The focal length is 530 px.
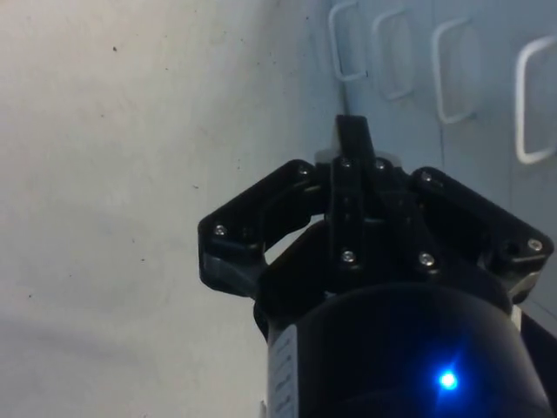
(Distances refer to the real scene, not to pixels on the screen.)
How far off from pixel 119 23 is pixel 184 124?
10.6 cm

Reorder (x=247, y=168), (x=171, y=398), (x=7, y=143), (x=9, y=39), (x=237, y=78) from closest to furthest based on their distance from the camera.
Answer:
(x=9, y=39) < (x=7, y=143) < (x=237, y=78) < (x=247, y=168) < (x=171, y=398)

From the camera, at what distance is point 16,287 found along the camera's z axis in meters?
0.536

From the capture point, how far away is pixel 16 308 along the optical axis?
545 mm

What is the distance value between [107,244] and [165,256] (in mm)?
62

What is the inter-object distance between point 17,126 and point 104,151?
76mm

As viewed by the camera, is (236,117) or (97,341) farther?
(97,341)

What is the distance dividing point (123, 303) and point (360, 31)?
1.225 ft

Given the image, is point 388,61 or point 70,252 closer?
point 388,61

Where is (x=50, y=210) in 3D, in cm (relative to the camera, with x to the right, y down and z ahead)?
(-22.2, -0.8, 51.4)

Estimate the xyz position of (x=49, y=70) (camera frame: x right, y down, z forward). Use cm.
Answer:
(-20.0, -12.8, 46.2)

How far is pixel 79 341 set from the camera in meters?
0.586

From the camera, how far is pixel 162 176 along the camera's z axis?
1.760 ft

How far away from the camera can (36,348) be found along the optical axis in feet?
1.879

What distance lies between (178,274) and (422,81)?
33.4 cm

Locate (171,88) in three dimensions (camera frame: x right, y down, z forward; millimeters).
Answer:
(-103, -123, 503)

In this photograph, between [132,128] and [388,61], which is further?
[132,128]

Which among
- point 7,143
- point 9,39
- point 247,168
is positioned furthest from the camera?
point 247,168

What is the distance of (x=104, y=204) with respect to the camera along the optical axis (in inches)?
20.83

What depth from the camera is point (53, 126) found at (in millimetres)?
483

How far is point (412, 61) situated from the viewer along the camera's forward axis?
1.345 feet

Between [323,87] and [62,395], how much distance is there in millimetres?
451

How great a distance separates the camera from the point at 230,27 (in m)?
0.497
